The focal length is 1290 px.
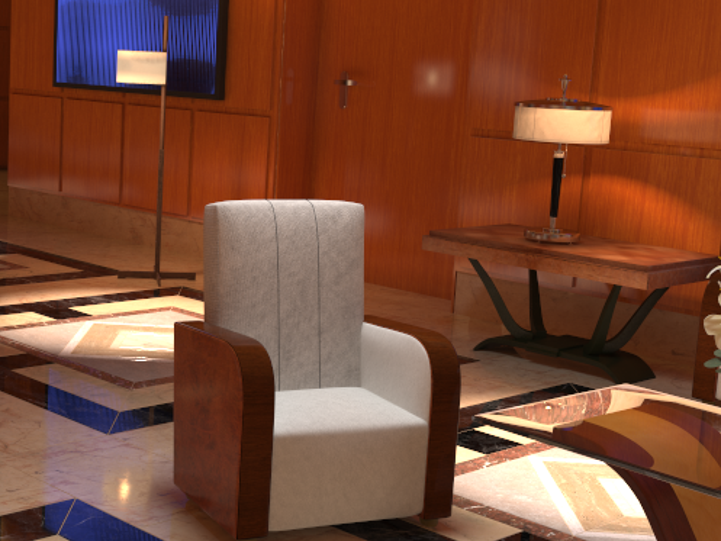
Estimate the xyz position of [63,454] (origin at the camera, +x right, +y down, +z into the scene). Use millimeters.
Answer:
(-1052, 654, 4477)

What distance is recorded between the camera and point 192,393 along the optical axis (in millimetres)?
3963

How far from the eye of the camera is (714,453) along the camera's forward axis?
335cm

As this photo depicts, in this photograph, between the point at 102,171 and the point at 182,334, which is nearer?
the point at 182,334

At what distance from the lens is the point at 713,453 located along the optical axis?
3344 millimetres

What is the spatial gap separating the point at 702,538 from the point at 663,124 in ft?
11.8

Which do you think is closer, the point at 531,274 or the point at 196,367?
the point at 196,367

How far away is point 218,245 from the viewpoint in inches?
159

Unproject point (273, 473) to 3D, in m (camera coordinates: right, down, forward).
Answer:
(-0.25, 0.59, 3.72)

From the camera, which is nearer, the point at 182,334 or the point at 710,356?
the point at 182,334

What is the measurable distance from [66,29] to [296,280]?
6406 mm

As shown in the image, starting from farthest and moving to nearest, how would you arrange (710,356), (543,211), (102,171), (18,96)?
(18,96) > (102,171) > (543,211) > (710,356)

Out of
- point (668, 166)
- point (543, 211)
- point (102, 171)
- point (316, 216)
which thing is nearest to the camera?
point (316, 216)

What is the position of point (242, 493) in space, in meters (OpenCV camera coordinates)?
(-0.34, 0.64, 3.68)

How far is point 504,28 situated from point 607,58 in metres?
0.67

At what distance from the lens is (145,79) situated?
25.0ft

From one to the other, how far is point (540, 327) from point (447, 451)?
9.01ft

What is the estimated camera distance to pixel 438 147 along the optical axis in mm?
8044

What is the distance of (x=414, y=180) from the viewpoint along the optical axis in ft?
26.9

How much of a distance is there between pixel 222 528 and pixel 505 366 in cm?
273

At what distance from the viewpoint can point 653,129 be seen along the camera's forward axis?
262 inches

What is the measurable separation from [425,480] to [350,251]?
785 millimetres

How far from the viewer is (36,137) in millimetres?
10343
